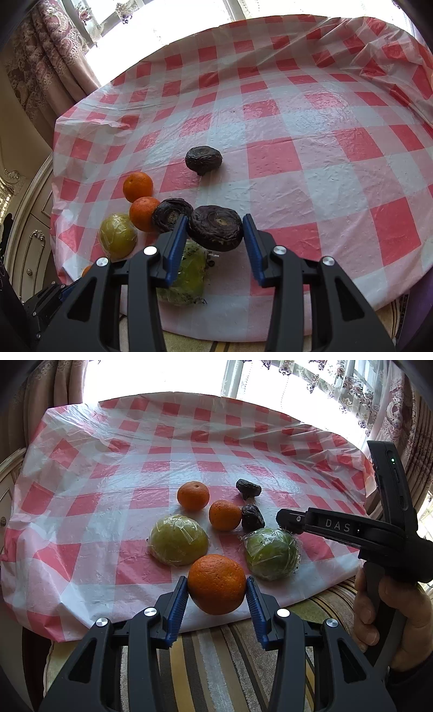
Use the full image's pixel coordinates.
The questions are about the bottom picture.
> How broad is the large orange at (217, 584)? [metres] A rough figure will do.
0.04 m
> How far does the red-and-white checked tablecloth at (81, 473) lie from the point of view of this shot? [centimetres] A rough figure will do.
23 cm
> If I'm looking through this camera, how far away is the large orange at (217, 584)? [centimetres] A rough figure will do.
10 cm
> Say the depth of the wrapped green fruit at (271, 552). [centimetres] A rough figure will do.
15 cm
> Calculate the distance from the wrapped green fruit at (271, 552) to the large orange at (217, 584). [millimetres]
74 mm
